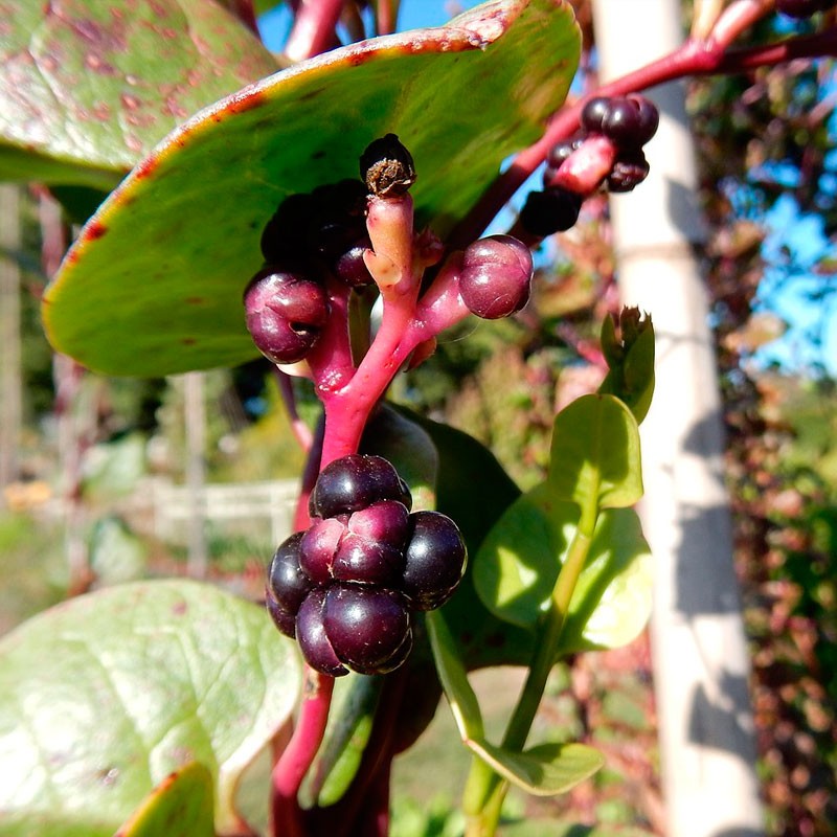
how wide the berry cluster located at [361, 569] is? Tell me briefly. Around 0.6 inches, I'd say.
